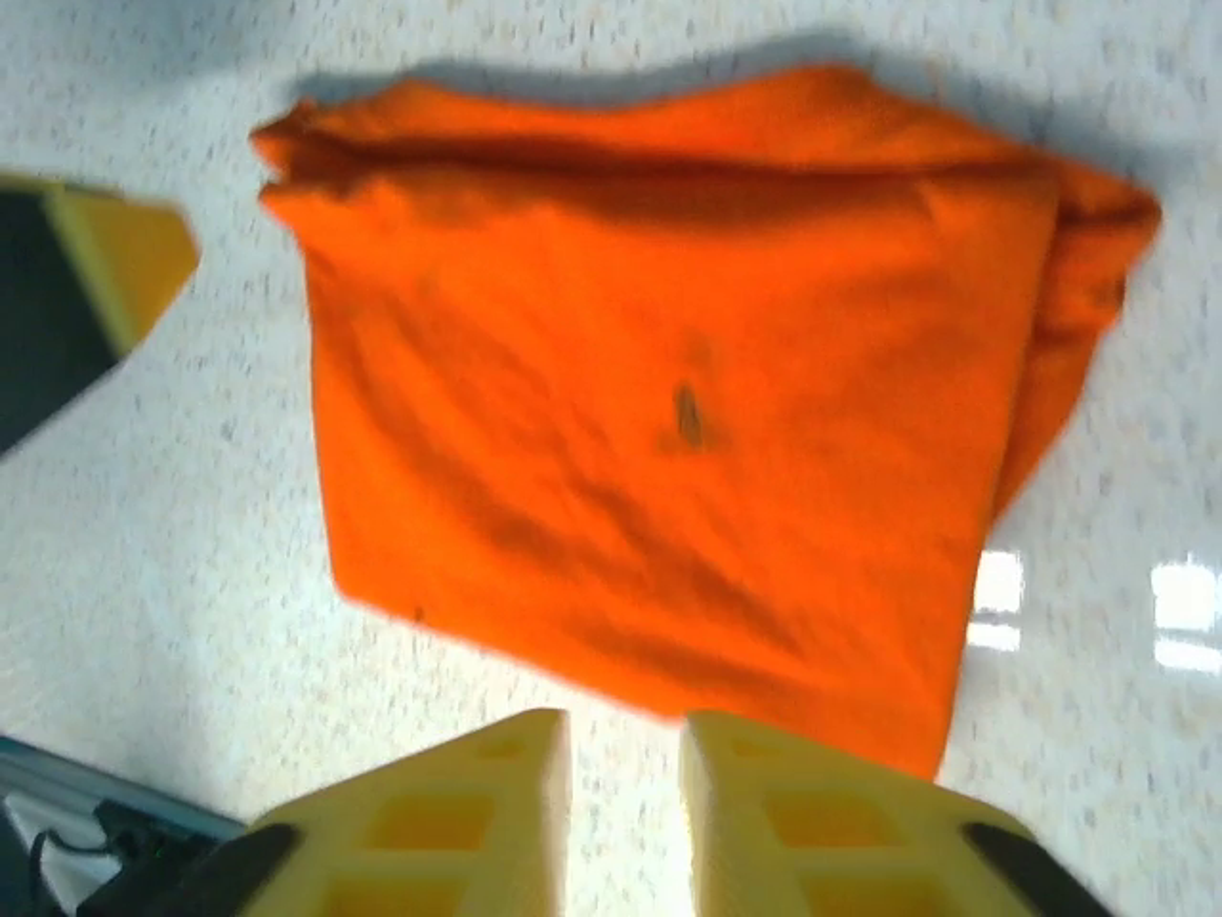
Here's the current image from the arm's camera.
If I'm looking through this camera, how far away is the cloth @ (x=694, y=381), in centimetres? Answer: 21.5 cm
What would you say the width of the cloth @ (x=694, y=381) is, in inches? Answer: 9.6 in
